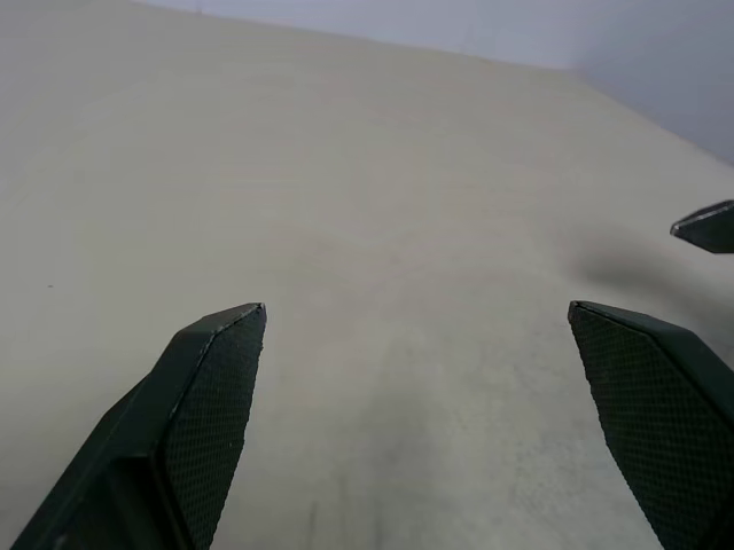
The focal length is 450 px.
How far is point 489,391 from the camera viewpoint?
0.623ft

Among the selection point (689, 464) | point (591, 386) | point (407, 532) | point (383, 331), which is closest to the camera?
point (689, 464)

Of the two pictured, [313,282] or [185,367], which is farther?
[313,282]

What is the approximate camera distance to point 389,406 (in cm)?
17.1

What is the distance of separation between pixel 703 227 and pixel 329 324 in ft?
0.58

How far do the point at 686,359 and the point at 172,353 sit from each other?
0.262 ft

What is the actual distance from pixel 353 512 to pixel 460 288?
0.440ft

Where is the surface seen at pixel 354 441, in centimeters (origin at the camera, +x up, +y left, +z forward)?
(-5.7, 0.4, 15.6)

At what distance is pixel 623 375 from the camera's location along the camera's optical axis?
82 mm

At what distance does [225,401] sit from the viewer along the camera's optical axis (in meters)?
0.08

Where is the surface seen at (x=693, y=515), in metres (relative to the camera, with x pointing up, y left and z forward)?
(-0.035, -0.047, 0.064)

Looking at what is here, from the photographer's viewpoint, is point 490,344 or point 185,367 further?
point 490,344

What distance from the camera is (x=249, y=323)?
92 mm

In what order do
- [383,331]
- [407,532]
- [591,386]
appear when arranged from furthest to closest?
1. [383,331]
2. [407,532]
3. [591,386]

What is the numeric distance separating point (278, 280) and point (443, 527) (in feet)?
0.41

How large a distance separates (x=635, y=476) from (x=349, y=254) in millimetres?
179

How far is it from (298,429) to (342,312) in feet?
0.21

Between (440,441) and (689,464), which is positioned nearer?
(689,464)

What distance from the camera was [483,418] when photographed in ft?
0.58

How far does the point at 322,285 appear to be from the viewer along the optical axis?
0.22 meters

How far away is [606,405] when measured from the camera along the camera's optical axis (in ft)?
0.29

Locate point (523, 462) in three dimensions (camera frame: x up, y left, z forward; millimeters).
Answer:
(-68, -57, 165)

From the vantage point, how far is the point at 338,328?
0.644 feet
